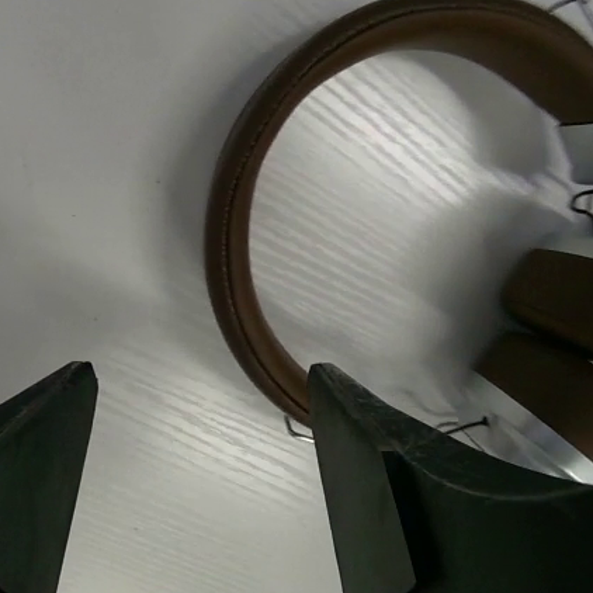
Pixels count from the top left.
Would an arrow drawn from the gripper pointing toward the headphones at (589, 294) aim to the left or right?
right
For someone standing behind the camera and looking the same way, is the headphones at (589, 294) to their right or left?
right
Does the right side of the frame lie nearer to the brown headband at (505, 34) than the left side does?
yes
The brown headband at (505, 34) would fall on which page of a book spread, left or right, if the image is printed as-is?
right
